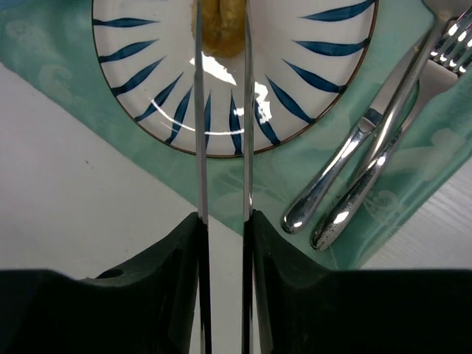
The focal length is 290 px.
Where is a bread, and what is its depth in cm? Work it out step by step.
Pixel: (220, 29)
Edges: (202, 29), (244, 29)
Apparent size = 244 − 202 = 42 px
Real size ≈ 2.7 cm
Depth = focal length × real size ÷ apparent size = 290 × 2.7 ÷ 42 = 18.6 cm
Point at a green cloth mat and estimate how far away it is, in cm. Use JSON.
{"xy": [66, 66], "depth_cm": 24.1}
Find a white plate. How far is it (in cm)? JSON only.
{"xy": [147, 88], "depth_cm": 22.5}
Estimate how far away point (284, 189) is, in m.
0.217
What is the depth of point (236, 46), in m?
0.195
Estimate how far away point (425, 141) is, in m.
0.185
